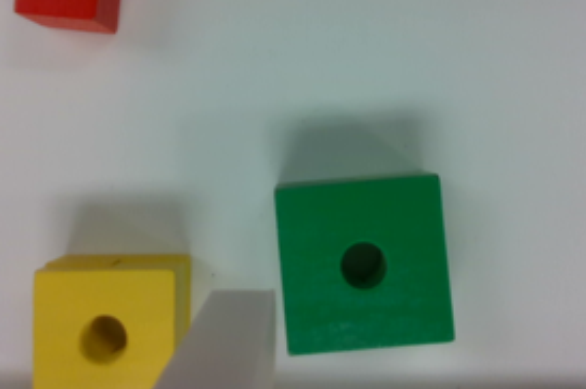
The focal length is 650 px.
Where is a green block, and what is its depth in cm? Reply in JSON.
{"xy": [366, 285], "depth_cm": 22.6}
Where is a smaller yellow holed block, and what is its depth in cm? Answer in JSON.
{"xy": [112, 313], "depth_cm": 22.0}
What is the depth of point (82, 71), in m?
0.25
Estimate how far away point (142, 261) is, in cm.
23.6
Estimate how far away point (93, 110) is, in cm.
25.0
